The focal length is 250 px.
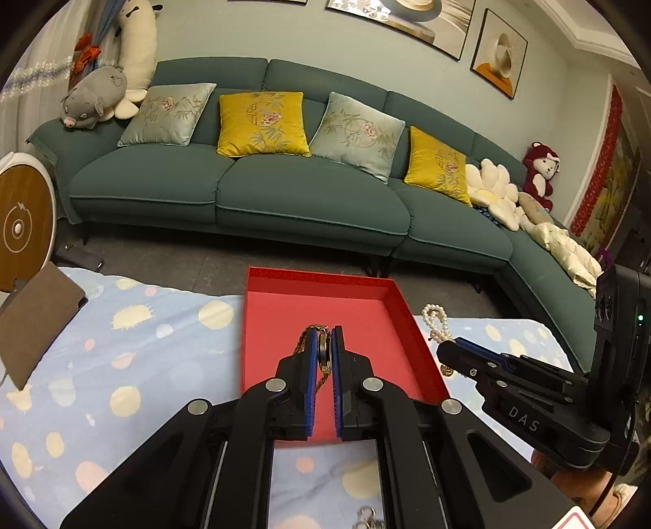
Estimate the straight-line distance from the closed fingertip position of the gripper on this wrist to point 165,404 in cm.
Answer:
22.0

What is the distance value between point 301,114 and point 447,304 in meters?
1.20

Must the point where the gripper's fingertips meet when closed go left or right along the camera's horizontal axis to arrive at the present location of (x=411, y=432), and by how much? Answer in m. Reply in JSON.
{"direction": "right", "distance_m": 0.024}

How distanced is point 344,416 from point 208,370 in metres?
0.25

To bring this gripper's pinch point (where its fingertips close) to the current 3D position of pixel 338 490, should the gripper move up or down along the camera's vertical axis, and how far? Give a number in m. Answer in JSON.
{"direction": "down", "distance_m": 0.187}

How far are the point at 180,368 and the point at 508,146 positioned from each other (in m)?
2.37

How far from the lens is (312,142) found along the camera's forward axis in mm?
1103

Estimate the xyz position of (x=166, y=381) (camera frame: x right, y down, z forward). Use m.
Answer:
(-0.183, 0.123, 0.227)

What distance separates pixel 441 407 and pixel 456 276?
1.52m

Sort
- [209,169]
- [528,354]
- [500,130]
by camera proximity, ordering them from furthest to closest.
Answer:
[500,130]
[209,169]
[528,354]

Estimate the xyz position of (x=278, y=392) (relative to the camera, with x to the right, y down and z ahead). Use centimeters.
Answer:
(-1.6, 3.9, 7.5)

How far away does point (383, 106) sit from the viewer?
3.993ft

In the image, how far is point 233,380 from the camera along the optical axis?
261mm

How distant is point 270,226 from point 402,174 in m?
0.82

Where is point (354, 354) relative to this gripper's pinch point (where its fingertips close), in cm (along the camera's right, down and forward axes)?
(1.1, -0.2, -3.3)

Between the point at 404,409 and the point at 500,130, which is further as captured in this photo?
the point at 500,130

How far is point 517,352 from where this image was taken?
417mm

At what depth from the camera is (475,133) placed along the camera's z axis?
1.34 metres

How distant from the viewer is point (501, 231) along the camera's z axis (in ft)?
3.60

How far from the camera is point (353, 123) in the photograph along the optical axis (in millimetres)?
1049

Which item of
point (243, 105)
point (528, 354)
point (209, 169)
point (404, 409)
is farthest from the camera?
point (243, 105)

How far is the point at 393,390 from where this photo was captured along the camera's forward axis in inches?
2.92

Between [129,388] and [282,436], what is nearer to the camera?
[282,436]

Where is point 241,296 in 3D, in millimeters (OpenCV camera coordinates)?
(-128, 34, 364)

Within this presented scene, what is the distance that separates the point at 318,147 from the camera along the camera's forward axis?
1093 mm

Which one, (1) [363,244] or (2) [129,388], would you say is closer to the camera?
(2) [129,388]

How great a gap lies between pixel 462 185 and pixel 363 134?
2.017 feet
